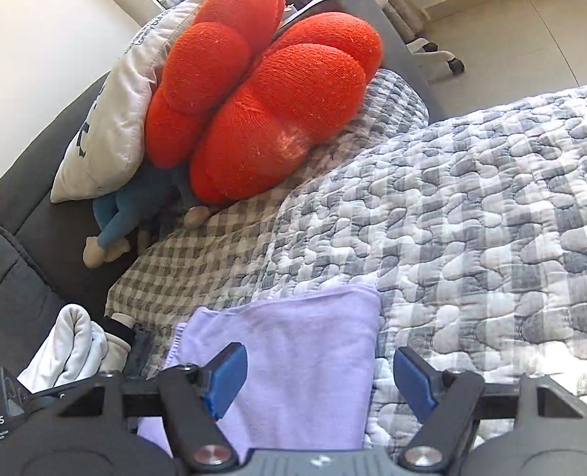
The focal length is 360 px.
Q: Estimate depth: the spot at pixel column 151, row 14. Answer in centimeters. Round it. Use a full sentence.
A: The spot at pixel column 151, row 14 is at a depth of 108 centimeters.
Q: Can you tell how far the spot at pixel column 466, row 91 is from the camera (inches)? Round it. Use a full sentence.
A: The spot at pixel column 466, row 91 appears at a camera distance of 41 inches.
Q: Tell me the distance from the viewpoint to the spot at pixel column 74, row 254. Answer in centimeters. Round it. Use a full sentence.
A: The spot at pixel column 74, row 254 appears at a camera distance of 64 centimeters.
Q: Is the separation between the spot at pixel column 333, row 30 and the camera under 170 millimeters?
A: no
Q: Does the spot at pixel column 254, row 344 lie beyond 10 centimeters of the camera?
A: yes
